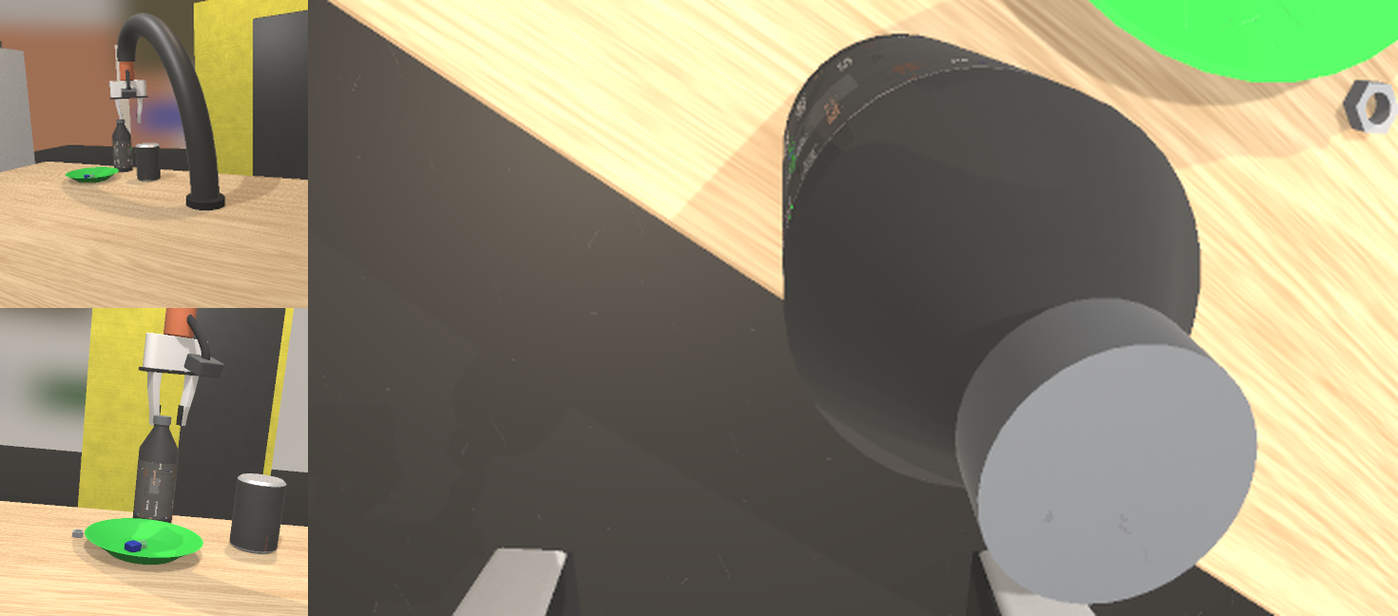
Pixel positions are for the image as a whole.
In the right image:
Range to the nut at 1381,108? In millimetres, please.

around 261mm

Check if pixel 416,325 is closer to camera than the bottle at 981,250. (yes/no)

no

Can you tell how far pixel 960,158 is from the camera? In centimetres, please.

around 11.8cm

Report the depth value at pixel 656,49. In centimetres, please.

around 24.4cm

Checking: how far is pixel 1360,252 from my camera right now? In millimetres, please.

around 282mm

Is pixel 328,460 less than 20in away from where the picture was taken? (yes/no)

no

